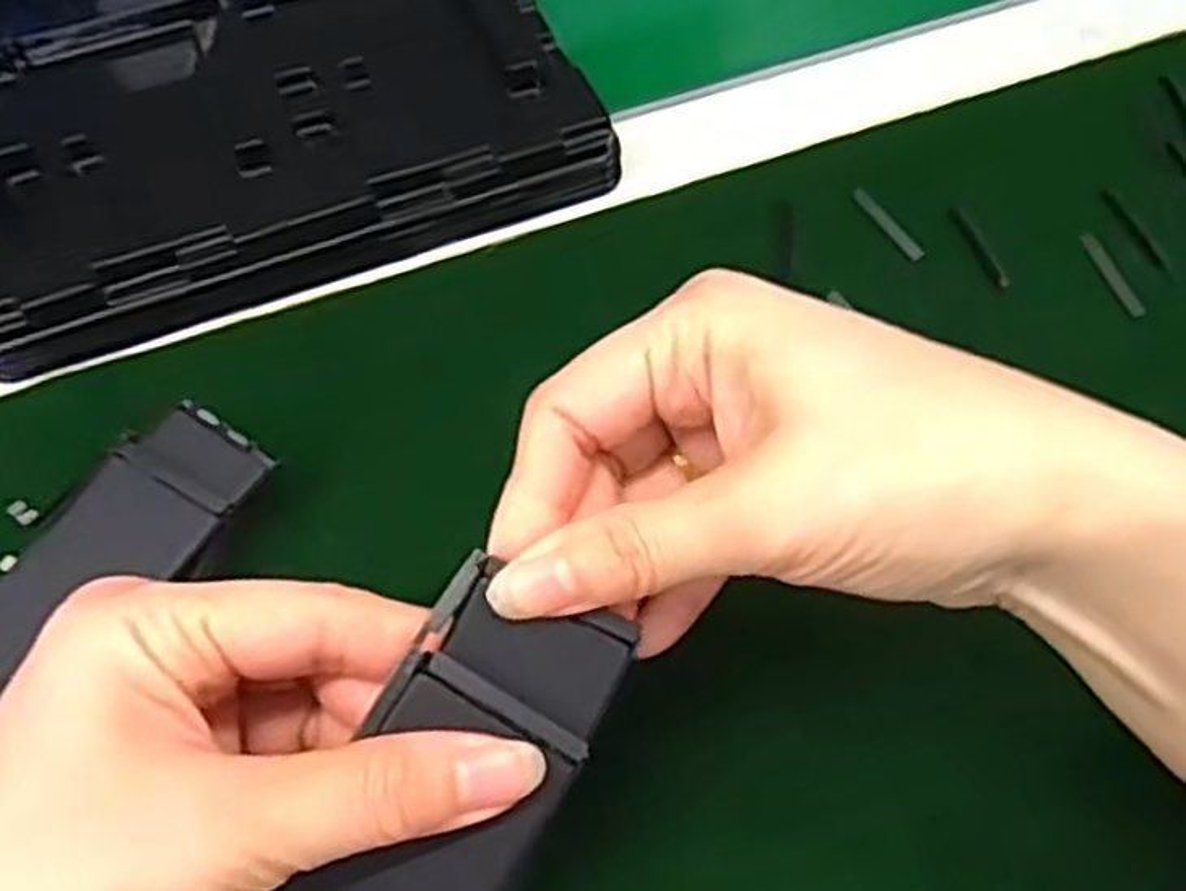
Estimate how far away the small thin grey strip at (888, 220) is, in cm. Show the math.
Opposite edges: (854, 189), (921, 260)
True size ~ 3.3 cm
Apparent size = sqrt((921 - 854)**2 + (260 - 189)**2) = 98 px
Focal length ~ 1090 px
Distance from the camera = focal length * true size / apparent size = 1090 * 3.3 / 98 = 36.7 cm
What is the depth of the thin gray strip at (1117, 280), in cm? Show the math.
Opposite edges: (1084, 233), (1140, 317)
True size ~ 3.3 cm
Apparent size = sqrt((1140 - 1084)**2 + (317 - 233)**2) = 101 px
Distance from the camera = focal length * true size / apparent size = 1090 * 3.3 / 101 = 35.6 cm
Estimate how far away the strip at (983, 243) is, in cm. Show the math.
Opposite edges: (955, 206), (1006, 288)
True size ~ 3.2 cm
Apparent size = sqrt((1006 - 955)**2 + (288 - 206)**2) = 97 px
Distance from the camera = focal length * true size / apparent size = 1090 * 3.2 / 97 = 36.0 cm
